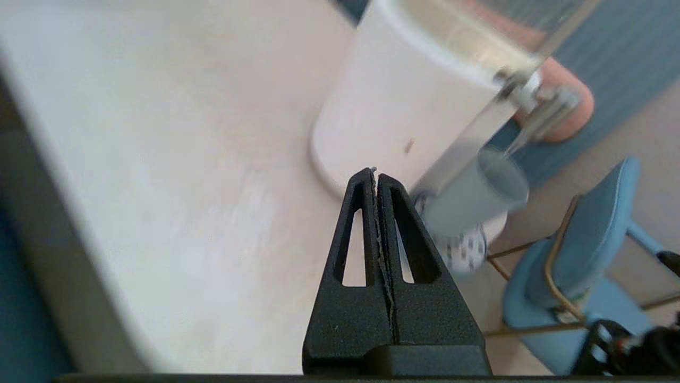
pixel (149, 85) depth (millimeters) ... 501
the cup near (473, 194) range from camera (millimeters) ... 400
distance from camera to the tap near (537, 101) (millimeters) ... 352
pixel (214, 109) camera depth (millimeters) ... 514
range to pixel (574, 191) (millimeters) ... 1260
pixel (654, 211) z distance from camera (millimeters) ... 1122
pixel (533, 197) distance to camera (millimeters) ... 1360
